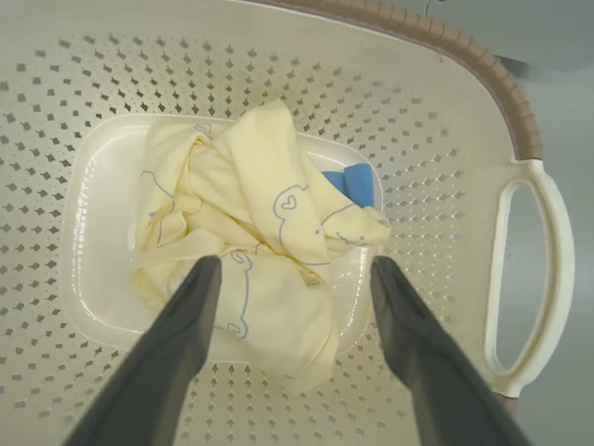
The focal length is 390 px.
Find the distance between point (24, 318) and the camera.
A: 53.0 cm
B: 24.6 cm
B: 24.6 cm
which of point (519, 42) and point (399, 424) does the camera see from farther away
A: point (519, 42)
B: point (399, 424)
A: point (519, 42)
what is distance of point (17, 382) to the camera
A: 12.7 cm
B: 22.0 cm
B: 22.0 cm
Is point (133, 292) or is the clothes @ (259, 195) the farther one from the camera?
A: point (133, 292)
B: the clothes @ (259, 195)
A: point (133, 292)
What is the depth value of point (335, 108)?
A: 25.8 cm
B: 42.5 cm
A: 25.8 cm
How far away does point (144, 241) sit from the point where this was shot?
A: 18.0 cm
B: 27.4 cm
B: 27.4 cm
